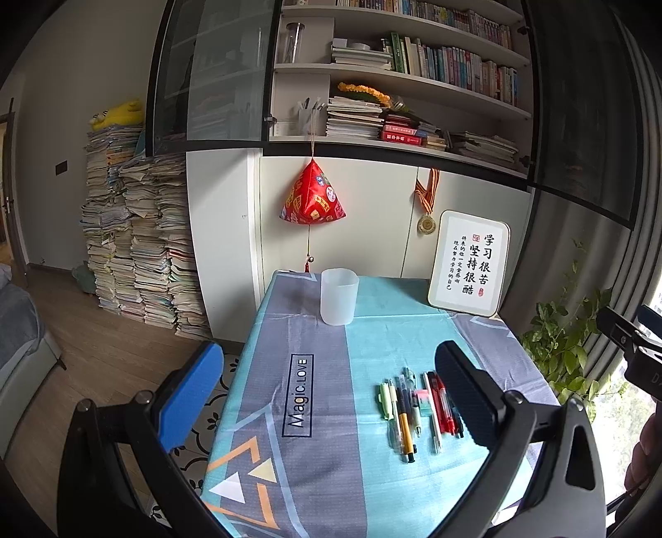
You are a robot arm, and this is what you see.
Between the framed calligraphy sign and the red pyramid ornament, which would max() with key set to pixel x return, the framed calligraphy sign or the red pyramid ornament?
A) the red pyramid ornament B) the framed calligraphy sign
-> B) the framed calligraphy sign
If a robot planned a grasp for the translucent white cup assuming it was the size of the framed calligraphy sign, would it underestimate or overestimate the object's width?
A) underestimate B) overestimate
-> B) overestimate
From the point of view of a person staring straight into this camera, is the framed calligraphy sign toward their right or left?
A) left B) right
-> A) left
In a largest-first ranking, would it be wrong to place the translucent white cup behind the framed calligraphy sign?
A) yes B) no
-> B) no
